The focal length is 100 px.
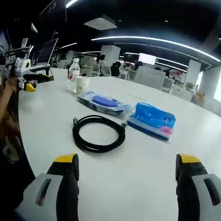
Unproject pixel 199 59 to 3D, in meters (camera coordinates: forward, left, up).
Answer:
(2.997, -4.479, 2.794)

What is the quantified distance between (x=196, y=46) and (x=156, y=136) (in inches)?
178.03

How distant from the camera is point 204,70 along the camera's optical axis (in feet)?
10.347

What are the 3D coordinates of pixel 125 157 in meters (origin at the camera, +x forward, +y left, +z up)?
(0.175, -0.027, -0.092)

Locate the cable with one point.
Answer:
[98, 132]

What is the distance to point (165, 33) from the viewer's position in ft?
7.727

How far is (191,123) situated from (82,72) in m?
5.352

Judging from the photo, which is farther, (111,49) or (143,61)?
(111,49)

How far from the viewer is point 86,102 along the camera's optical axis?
1.200 ft

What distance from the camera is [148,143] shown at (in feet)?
0.700

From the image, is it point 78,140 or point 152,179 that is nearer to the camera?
point 152,179

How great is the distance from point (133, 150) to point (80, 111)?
20.7 cm

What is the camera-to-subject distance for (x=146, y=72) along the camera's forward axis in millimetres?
1388

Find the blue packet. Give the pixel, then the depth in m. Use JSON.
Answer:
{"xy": [152, 119], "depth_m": 0.258}

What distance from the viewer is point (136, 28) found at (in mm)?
2768

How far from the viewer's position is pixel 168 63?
4068mm

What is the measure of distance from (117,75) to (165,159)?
3383mm

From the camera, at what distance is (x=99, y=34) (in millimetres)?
3752

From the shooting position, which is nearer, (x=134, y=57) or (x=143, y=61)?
(x=143, y=61)
